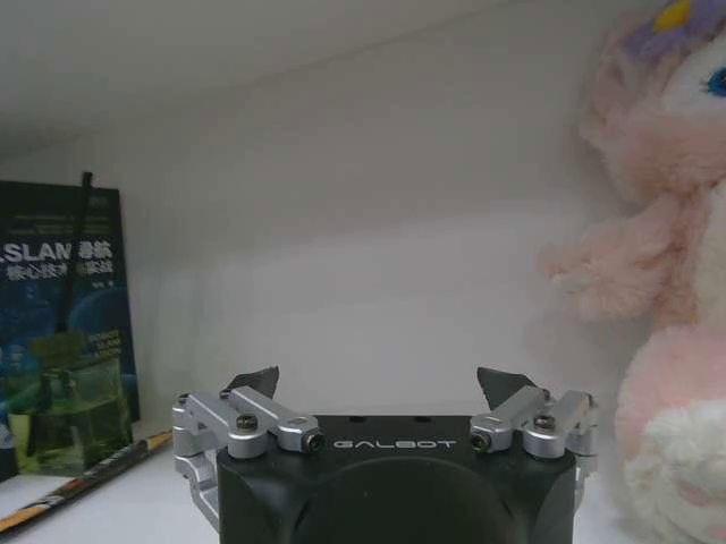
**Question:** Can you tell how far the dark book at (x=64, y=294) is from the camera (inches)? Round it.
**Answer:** Roughly 15 inches.

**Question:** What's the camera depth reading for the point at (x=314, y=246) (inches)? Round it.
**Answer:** Roughly 16 inches.

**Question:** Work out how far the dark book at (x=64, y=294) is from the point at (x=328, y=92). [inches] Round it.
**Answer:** Roughly 11 inches.

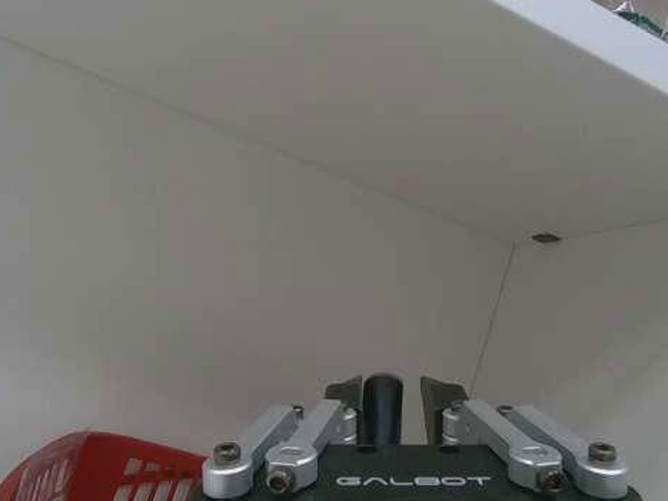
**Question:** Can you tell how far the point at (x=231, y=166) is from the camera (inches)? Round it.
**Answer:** Roughly 15 inches.

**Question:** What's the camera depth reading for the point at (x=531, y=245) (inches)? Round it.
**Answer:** Roughly 16 inches.

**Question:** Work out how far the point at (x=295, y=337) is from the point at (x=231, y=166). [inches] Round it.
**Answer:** Roughly 5 inches.

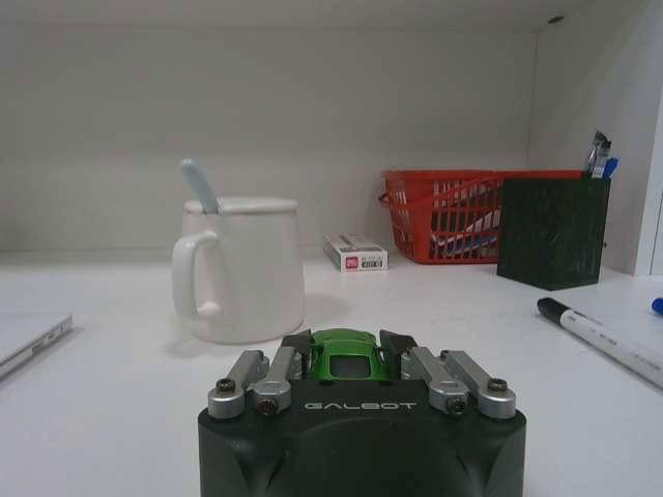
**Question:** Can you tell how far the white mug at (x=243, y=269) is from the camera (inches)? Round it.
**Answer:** Roughly 11 inches.

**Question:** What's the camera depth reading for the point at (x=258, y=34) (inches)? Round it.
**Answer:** Roughly 23 inches.

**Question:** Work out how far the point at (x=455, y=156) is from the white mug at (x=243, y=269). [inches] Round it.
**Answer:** Roughly 19 inches.

